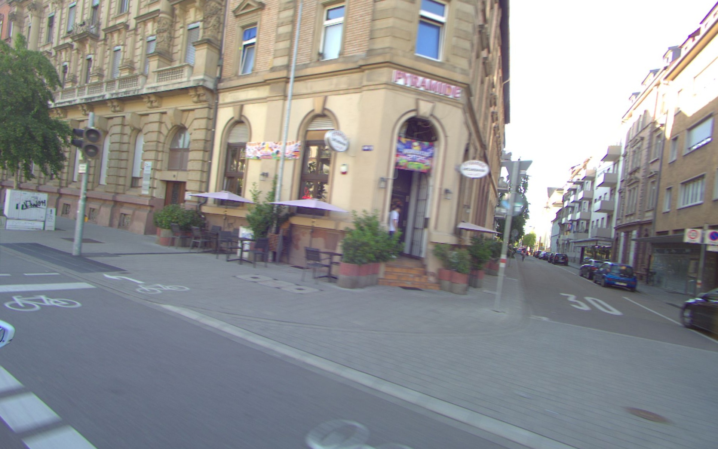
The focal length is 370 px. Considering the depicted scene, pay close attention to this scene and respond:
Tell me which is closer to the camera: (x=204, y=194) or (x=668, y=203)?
(x=204, y=194)

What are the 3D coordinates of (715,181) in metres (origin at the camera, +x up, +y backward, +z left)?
(2.63, -19.08, -18.33)

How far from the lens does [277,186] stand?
1291 cm

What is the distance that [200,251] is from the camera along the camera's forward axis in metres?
13.5

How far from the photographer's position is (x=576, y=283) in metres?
22.1

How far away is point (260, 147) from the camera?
13489 mm

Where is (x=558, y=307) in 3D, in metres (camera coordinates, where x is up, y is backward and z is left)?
(-2.25, -11.75, -6.30)

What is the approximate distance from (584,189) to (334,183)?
57.1m

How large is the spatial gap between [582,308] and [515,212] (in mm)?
5295

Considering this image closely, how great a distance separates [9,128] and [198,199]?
731cm

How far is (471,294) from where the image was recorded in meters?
11.3

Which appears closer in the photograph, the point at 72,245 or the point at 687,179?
the point at 72,245

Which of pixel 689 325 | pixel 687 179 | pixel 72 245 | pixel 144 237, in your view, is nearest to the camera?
pixel 689 325

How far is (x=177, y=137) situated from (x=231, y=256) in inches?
289

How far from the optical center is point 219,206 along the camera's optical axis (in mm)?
14789

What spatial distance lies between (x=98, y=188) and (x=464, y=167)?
773 inches

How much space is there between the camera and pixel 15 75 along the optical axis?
47.9 ft

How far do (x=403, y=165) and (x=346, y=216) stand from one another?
2319mm

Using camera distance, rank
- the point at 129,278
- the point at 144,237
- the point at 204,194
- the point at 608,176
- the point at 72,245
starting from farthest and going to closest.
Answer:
the point at 608,176 → the point at 144,237 → the point at 204,194 → the point at 72,245 → the point at 129,278

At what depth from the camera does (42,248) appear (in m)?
10.4

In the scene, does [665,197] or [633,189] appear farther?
[633,189]

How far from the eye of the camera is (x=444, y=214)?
11619mm

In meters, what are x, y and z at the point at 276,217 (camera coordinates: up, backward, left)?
(0.54, -12.24, 2.81)
